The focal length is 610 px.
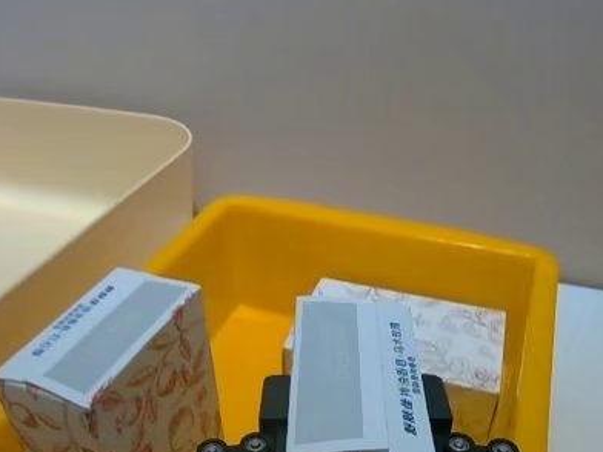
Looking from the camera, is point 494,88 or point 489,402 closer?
point 489,402

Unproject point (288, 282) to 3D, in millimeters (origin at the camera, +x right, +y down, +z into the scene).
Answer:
(-7, 32, 338)

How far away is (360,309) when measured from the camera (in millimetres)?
173

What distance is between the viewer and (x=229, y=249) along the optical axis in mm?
334

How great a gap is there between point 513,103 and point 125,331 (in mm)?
263

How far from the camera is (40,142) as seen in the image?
462 mm

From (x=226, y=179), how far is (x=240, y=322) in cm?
13.3

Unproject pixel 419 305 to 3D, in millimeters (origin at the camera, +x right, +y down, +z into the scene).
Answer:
(59, 40, 298)

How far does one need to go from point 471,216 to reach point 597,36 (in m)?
0.126

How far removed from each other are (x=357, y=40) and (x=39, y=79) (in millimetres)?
245

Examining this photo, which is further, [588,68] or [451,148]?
[451,148]

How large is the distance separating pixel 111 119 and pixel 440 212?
237 mm

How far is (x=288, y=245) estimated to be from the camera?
327 millimetres

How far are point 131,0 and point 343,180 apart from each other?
0.179 m

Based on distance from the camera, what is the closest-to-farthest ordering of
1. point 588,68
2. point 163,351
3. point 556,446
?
point 163,351 < point 556,446 < point 588,68

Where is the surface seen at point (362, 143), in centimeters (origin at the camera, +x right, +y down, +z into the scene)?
(3.9, -5.2, 39.4)

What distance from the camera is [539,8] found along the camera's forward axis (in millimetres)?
324

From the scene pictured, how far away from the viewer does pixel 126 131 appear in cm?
43.3

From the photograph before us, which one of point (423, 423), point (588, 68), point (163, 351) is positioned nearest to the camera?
point (423, 423)

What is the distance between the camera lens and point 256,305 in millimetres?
352

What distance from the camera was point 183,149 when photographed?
1.229 feet

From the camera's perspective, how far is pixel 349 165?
404mm

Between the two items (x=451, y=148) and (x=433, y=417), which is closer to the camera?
(x=433, y=417)
